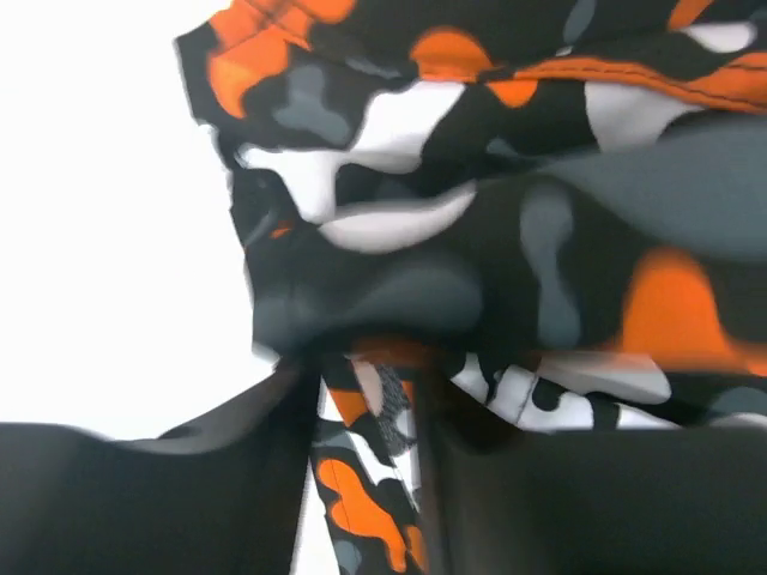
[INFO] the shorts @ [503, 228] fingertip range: 59 millimetres
